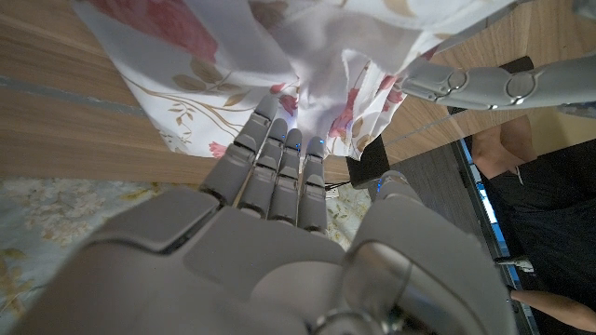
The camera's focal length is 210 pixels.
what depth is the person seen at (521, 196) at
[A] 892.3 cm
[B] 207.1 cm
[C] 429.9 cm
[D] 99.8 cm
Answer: D
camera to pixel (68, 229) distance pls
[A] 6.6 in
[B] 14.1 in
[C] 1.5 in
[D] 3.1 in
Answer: B
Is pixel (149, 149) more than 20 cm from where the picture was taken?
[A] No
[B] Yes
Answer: B
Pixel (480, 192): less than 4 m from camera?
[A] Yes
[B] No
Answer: A
